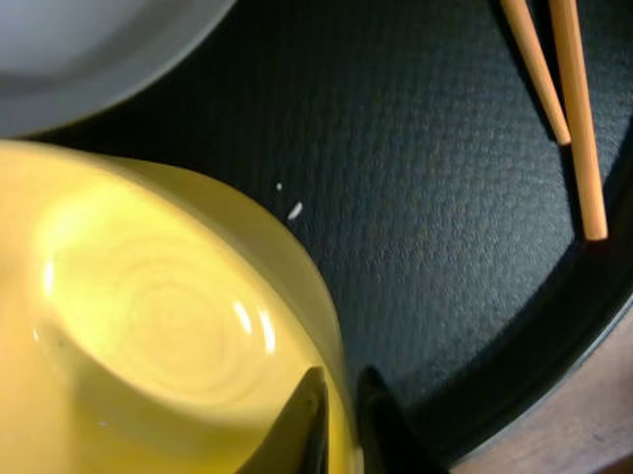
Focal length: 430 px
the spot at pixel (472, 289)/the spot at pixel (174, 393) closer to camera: The spot at pixel (174, 393).
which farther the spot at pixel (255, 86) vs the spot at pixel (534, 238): The spot at pixel (534, 238).
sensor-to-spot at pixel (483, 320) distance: 16.9 cm.
